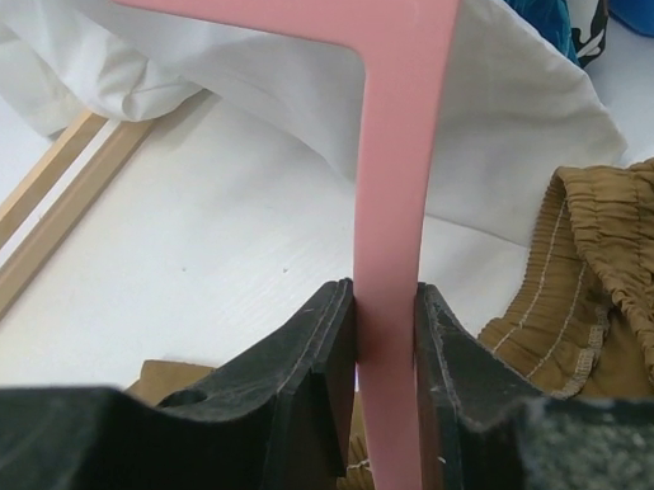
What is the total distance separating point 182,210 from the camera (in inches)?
15.26

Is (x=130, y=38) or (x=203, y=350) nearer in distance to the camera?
(x=130, y=38)

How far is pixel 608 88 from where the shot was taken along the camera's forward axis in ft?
1.070

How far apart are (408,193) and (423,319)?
1.04 inches

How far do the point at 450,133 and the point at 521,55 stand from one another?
0.076 metres

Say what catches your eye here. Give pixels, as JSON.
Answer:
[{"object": "pink hanger", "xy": [386, 239]}]

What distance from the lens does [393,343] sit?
134mm

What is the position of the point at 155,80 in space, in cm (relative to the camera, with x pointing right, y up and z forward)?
(-11.5, 11.2, 38.9)

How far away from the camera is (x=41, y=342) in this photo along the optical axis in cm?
37.6

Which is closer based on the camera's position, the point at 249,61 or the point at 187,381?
the point at 249,61

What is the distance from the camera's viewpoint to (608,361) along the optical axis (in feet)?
0.760

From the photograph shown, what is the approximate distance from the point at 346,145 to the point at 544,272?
0.390 ft

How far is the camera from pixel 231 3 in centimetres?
10.2

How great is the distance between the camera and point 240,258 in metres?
0.357

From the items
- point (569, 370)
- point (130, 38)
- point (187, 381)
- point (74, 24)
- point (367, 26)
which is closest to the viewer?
point (367, 26)

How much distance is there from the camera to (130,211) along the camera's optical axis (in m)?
0.402

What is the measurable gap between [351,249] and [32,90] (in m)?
0.267

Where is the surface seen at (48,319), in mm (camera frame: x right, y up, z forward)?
(-177, -48, 381)
